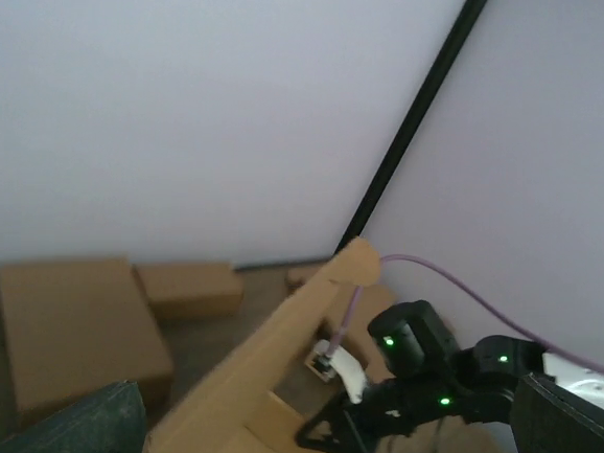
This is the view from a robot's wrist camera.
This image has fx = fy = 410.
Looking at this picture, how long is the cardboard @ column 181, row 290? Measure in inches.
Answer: 7.0 in
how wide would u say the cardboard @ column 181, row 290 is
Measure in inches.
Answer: 4.1 in
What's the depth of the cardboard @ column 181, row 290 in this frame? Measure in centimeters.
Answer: 72.7 cm
